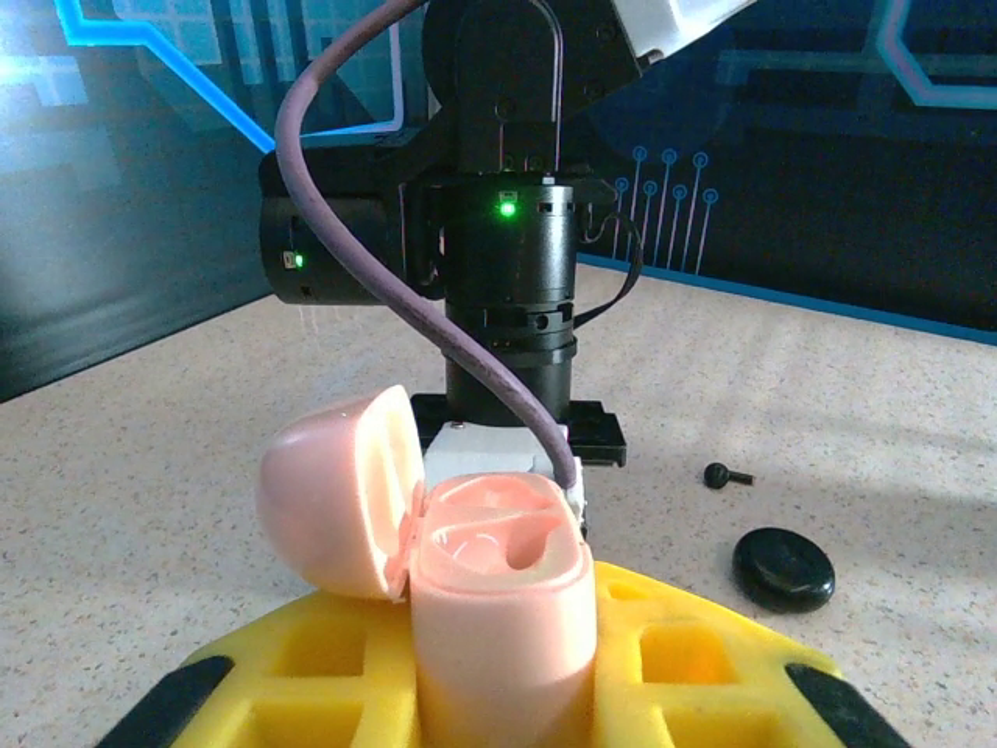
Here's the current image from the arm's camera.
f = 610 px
(1) Is the round black puck @ column 784, row 572 more than 2 centimetres in width? Yes or no?
Solution: yes
